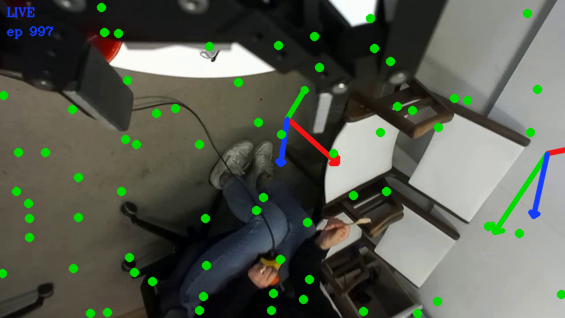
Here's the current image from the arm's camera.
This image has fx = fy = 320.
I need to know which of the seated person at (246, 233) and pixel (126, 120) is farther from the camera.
the seated person at (246, 233)
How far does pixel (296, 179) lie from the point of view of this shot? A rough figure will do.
2.1 m
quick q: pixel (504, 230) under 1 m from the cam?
no
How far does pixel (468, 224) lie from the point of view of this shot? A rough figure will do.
1.6 m
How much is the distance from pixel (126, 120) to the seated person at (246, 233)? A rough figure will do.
1.2 m
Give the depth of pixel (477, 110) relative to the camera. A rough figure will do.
1.4 m
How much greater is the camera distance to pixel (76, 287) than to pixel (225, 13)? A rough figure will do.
1.7 m
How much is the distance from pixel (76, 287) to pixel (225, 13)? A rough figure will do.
2.1 m
